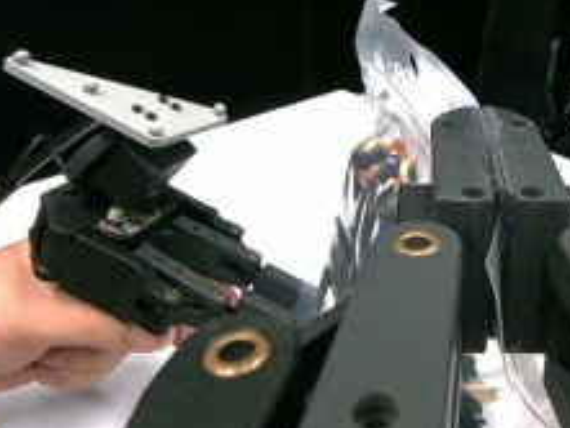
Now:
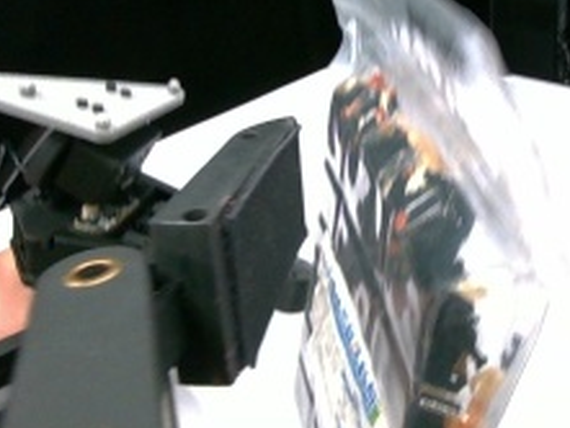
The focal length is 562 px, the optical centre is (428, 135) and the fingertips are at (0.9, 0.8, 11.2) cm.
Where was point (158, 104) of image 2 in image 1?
[205, 122]
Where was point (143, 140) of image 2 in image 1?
[182, 154]
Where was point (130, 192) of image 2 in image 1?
[154, 202]
